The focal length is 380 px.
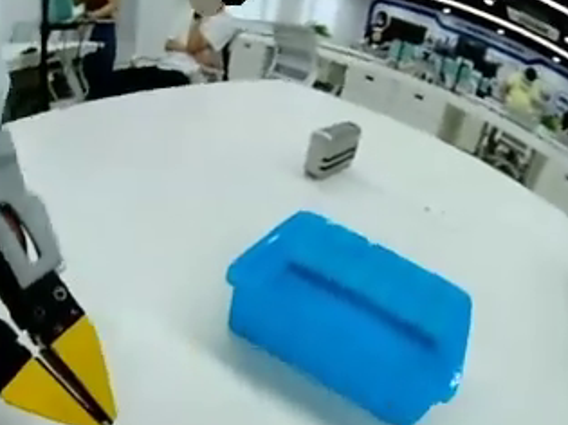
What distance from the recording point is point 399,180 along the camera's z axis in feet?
2.016

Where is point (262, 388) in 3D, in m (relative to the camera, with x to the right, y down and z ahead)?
(-0.012, 0.113, 0.229)

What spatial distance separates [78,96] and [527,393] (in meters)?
2.477

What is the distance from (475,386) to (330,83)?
9.310 ft

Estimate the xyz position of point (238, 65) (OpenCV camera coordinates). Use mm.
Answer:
(-326, -1246, 3037)

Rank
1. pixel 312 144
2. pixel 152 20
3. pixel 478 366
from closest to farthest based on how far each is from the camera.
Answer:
1. pixel 478 366
2. pixel 312 144
3. pixel 152 20

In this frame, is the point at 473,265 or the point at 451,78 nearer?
the point at 473,265

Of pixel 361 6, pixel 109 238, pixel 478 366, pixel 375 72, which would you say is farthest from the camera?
pixel 361 6

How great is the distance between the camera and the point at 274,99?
936 millimetres

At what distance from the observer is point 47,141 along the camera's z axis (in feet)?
1.695

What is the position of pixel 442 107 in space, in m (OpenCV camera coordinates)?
(1.051, -0.719, 2.297)

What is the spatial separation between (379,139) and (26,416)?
793 mm

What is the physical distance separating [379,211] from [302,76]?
8.126 feet

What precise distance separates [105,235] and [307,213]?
18.9cm

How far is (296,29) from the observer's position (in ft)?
8.744

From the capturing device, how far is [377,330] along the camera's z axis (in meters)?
0.296

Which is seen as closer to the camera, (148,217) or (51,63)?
(148,217)

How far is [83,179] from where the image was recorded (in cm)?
42.1

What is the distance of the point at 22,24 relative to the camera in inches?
101.23

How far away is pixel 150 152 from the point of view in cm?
52.0

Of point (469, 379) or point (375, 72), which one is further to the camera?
point (375, 72)

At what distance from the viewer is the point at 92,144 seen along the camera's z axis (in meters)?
0.517

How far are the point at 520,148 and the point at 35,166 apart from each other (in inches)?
188.05
